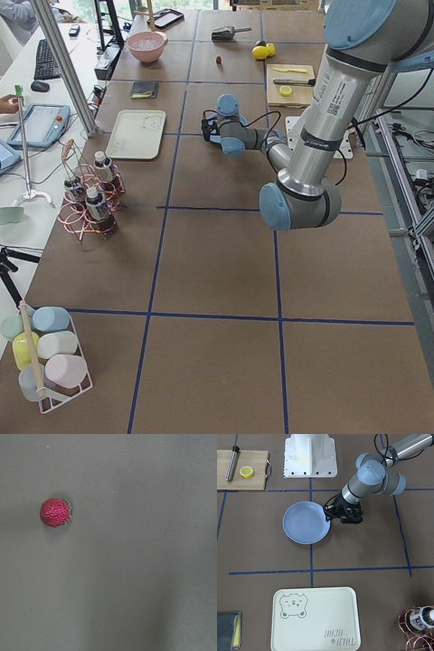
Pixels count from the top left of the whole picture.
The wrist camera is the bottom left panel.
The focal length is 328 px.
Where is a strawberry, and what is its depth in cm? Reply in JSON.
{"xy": [56, 513], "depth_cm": 34.2}
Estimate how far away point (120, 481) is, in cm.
35.6
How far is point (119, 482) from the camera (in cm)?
35.6
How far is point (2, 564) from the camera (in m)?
0.374
